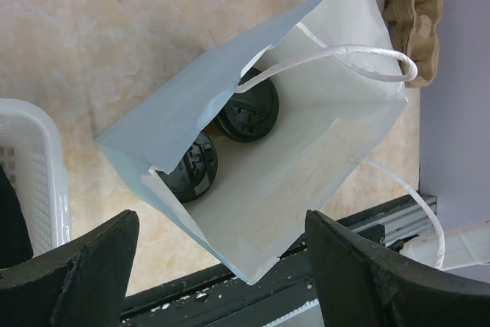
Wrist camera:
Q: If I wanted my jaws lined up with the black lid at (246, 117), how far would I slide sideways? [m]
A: 0.030 m to the right
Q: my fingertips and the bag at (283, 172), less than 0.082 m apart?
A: no
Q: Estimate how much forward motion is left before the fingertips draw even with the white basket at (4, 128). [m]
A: ~0.163 m
